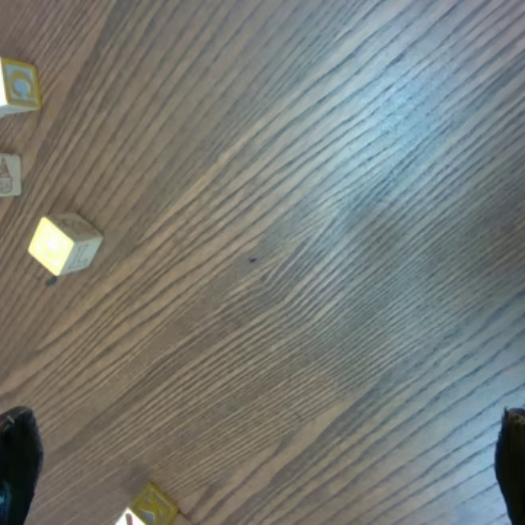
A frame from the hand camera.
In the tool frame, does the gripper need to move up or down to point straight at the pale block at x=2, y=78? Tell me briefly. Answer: Move up.
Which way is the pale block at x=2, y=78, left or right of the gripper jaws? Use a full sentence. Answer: The side of the gripper that the pale block at x=2, y=78 is on is the left.
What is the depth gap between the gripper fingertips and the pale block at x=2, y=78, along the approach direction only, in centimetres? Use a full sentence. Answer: Along where the gripper points, the separation between its tips and the pale block at x=2, y=78 is 25.2 cm.
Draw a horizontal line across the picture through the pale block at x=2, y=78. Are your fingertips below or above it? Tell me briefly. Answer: The fingertips appear below the pale block at x=2, y=78 in the picture.
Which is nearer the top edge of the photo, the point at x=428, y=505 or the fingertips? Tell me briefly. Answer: The fingertips are nearer the top of the photo than the point at x=428, y=505.
